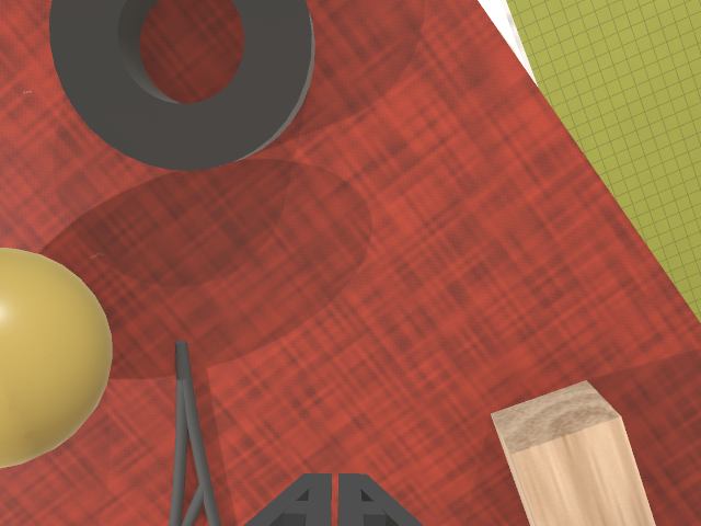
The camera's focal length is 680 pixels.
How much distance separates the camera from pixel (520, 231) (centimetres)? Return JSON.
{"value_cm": 20}
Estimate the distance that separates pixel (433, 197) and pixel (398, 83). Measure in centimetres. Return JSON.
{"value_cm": 3}
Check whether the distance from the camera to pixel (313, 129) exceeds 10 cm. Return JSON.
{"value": true}
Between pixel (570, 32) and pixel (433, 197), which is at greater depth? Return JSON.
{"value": "pixel (570, 32)"}
